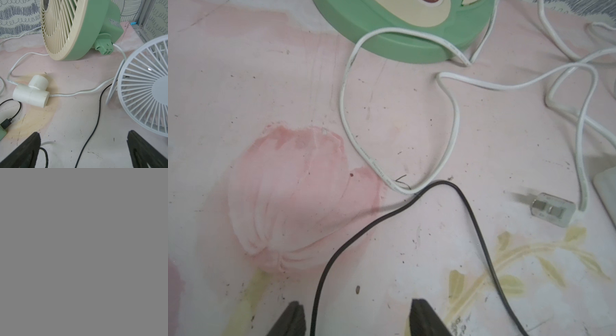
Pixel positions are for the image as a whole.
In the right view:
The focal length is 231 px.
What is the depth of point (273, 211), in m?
0.164
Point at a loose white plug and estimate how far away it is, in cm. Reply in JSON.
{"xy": [550, 211], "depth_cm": 19.7}
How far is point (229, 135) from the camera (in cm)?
18.0
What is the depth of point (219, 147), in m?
0.175
